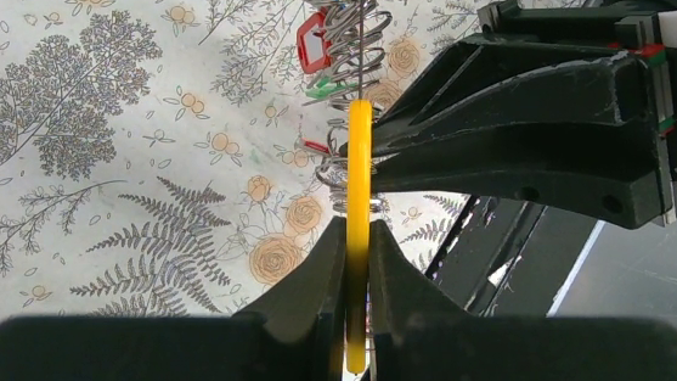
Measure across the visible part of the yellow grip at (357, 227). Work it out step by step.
Actual span ~ 7.1 cm
Opposite edges: (355, 373), (360, 99)
Span in the image = sqrt((360 - 355)**2 + (373 - 99)**2) = 274 px
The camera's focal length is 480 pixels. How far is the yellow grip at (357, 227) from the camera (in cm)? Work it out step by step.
Depth = focal length * actual span / span in the image = 480 * 7.1 / 274 = 12.4 cm
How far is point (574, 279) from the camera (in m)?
0.438
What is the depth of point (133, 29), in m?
0.324
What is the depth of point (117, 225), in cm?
32.8
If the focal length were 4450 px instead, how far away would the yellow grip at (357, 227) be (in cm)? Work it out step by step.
Depth = focal length * actual span / span in the image = 4450 * 7.1 / 274 = 115.3 cm
